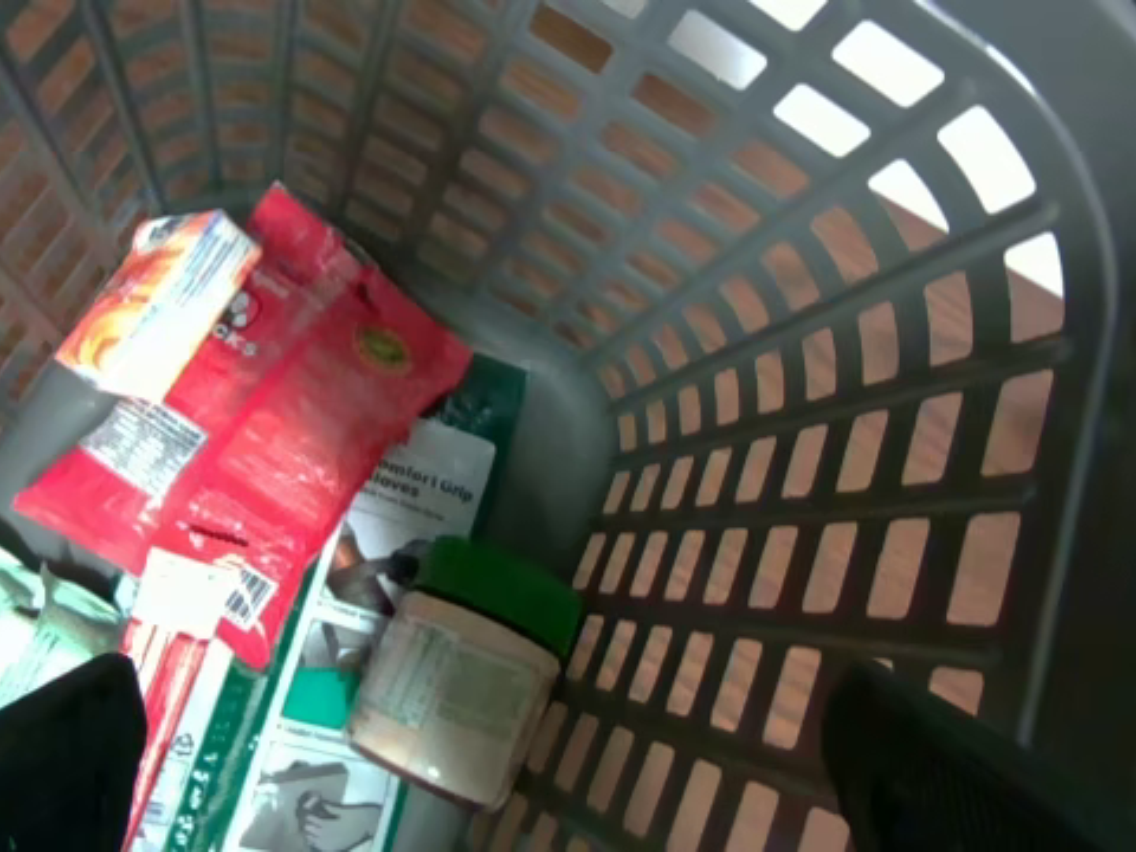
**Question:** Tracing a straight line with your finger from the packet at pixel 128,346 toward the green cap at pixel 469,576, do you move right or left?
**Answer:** Right

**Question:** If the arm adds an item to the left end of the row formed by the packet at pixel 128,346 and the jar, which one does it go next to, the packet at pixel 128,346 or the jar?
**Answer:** The packet

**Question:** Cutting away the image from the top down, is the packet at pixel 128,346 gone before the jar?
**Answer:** Yes

